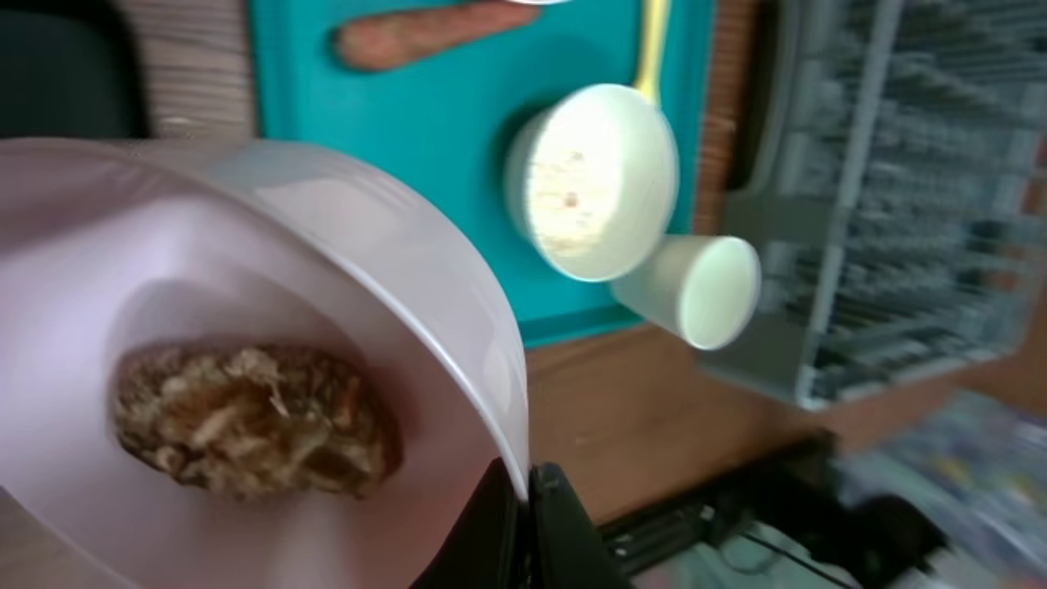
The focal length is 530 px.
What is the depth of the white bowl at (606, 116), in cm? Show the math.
True span ≈ 11.6 cm
Edges: (533, 243), (662, 114)
Apparent span = √((662 − 533)² + (243 − 114)²) = 182 px
Distance = focal length × true span / apparent span = 530 × 11.6 / 182 = 33.8 cm
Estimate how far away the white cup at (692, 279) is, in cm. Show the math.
True span ≈ 6.7 cm
Edges: (665, 327), (718, 237)
Apparent span = √((718 − 665)² + (327 − 237)²) = 104 px
Distance = focal length × true span / apparent span = 530 × 6.7 / 104 = 34.1 cm
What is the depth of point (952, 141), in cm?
61.6
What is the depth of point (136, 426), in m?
0.12
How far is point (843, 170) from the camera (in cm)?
38.1
